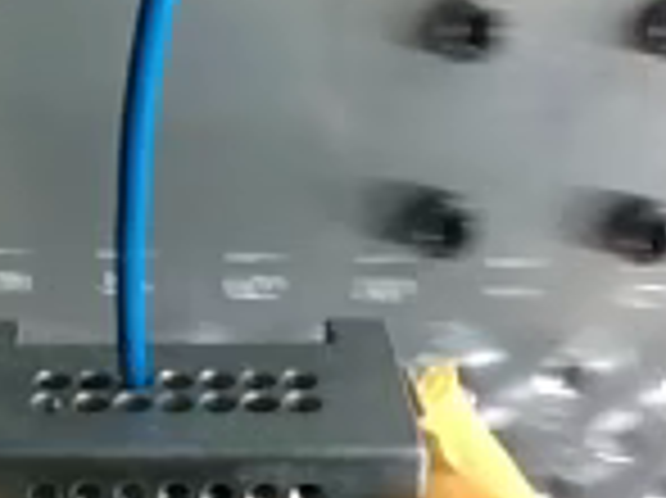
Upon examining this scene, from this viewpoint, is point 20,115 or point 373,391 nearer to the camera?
point 373,391

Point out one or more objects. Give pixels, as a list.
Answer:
- cable [156,29]

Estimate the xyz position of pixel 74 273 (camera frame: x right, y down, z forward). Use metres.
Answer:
(-0.040, 0.004, 0.207)

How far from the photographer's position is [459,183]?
20.9cm

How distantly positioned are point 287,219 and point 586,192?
0.045 meters

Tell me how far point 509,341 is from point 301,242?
0.036 meters

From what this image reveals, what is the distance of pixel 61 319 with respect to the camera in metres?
0.209

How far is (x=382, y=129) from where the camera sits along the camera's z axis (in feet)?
0.672

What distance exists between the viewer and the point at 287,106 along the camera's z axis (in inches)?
7.96

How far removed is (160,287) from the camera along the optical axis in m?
0.209

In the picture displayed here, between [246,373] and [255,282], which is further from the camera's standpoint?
[255,282]

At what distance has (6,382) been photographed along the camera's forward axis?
0.118m

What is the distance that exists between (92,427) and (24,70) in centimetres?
9.7

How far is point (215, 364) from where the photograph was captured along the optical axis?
123 mm

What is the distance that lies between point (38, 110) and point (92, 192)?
0.59 inches

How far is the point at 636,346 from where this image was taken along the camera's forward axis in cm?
22.0

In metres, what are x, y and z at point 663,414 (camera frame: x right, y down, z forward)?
(0.051, 0.026, 0.224)

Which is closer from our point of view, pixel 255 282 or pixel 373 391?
pixel 373 391
